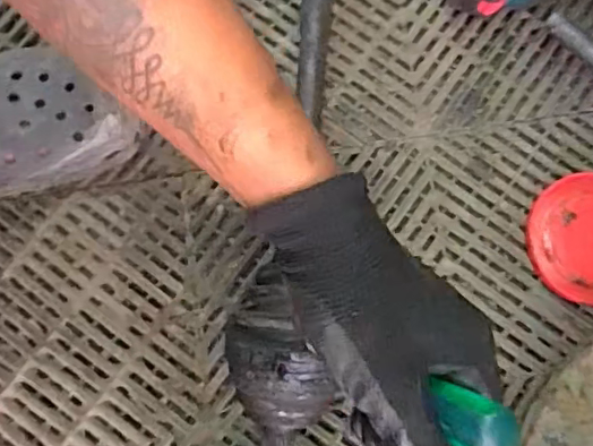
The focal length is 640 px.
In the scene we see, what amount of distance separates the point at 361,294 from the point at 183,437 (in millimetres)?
296

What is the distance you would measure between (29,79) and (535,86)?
1.320 feet

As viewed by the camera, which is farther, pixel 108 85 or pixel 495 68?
pixel 495 68

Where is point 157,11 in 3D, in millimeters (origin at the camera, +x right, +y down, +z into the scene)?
(-51, -79, 239)

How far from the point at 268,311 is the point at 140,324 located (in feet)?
0.427

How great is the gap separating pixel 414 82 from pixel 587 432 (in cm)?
29.6

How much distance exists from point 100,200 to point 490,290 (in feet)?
1.055

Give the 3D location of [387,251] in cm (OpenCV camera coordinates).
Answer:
(4.0, 1.2, 28.0)

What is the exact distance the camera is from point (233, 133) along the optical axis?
0.257 m

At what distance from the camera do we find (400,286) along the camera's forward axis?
278 mm

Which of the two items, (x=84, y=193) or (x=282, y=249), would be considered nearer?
(x=282, y=249)

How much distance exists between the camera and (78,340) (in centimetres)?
52.2

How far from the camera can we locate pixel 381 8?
539 millimetres

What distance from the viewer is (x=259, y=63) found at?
10.24 inches

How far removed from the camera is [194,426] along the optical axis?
508 mm

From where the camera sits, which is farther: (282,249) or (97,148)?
(97,148)

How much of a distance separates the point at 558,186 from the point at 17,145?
16.33 inches

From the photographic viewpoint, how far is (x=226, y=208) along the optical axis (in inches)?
20.80

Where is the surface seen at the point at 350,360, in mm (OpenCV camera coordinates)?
(22, 54, 259)

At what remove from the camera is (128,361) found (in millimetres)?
517

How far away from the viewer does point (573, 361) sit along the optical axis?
0.408 metres
